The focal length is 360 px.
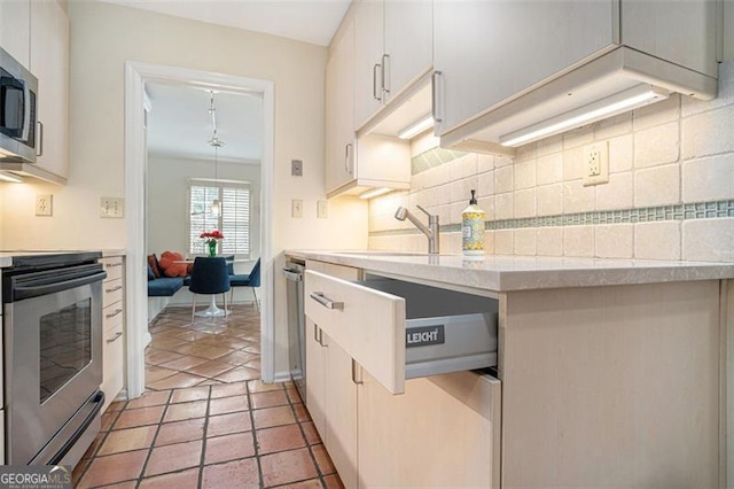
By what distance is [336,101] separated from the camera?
2.38 metres

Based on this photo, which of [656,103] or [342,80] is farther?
[342,80]

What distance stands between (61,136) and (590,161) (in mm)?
2543

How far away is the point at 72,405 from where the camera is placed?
55.8 inches

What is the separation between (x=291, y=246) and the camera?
251 centimetres

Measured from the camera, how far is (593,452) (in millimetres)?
646

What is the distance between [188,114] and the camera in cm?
389

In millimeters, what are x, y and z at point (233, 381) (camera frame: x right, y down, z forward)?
(-903, 926, 2465)

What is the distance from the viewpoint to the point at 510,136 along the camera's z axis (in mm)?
1227

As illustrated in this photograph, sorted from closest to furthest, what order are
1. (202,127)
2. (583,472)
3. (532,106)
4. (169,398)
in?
(583,472) < (532,106) < (169,398) < (202,127)

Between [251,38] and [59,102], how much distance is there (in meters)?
1.18

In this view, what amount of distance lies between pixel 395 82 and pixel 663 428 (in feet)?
4.70

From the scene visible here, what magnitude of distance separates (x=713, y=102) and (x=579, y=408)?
2.53 feet

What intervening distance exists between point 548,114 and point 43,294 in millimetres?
1693

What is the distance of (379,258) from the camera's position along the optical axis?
1027mm

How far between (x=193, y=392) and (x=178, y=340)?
149cm

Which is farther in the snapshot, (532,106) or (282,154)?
(282,154)

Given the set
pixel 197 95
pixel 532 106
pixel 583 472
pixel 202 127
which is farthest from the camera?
pixel 202 127

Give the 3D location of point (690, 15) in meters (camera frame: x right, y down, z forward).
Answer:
(0.72, -0.51, 0.81)

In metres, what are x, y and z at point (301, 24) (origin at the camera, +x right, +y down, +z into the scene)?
(-0.43, -1.42, 2.37)

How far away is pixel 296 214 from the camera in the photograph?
2.53 m

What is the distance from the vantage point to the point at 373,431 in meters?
1.02
